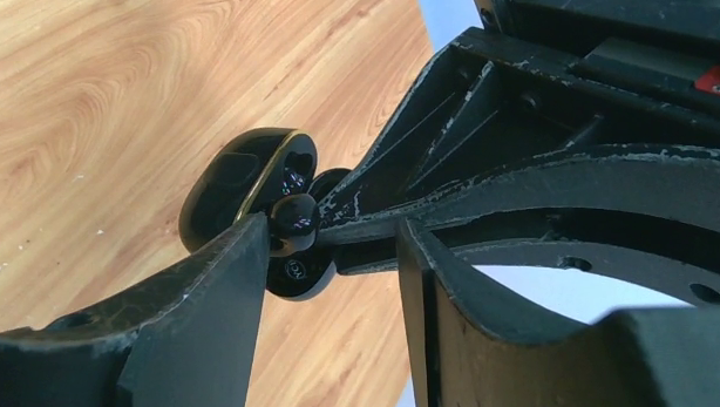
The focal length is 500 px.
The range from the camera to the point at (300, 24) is 18.2 inches.
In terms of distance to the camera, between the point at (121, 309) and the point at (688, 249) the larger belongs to the point at (688, 249).
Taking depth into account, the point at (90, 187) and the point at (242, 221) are 9.3 inches apart.
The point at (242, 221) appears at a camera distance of 5.6 inches.
